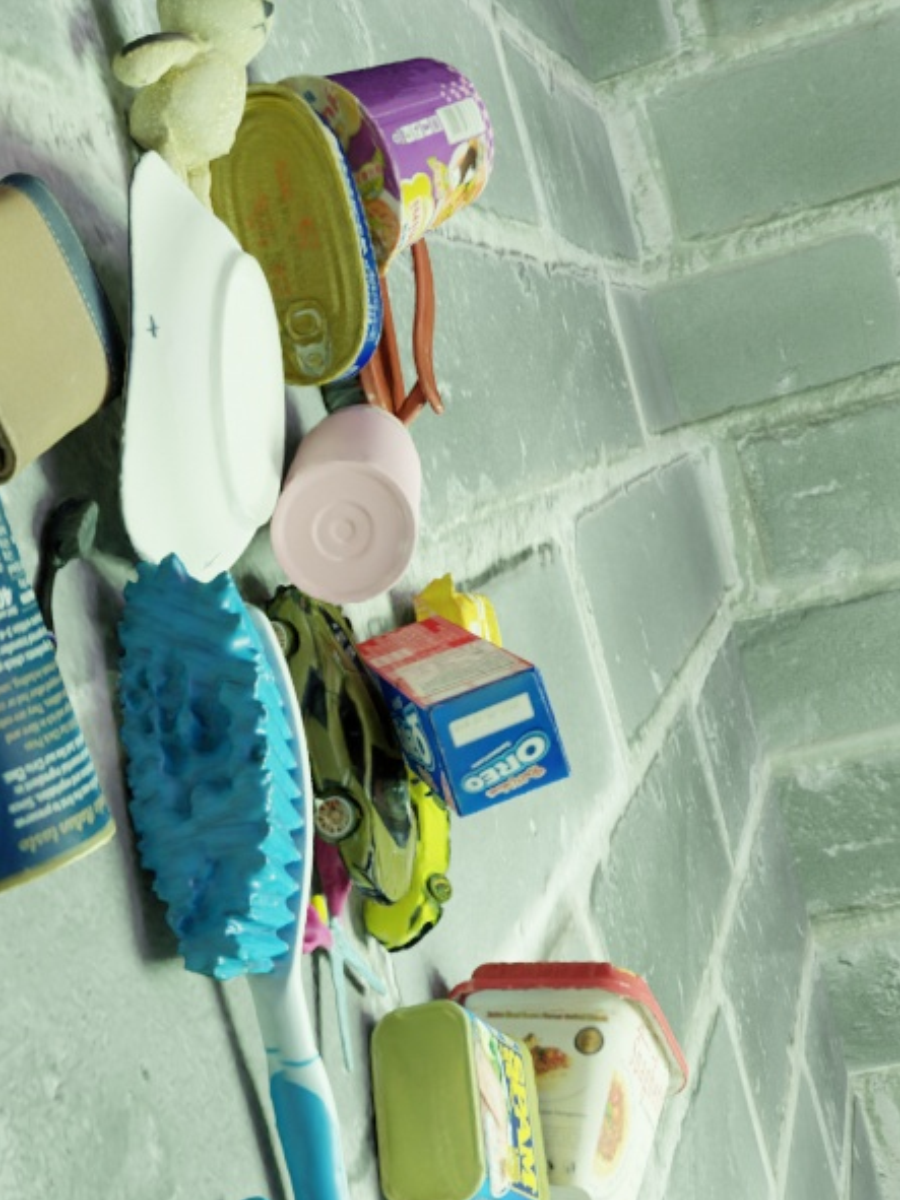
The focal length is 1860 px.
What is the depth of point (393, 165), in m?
0.95
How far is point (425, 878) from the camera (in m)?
0.91
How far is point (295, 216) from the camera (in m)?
0.91
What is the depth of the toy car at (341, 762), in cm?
86.2
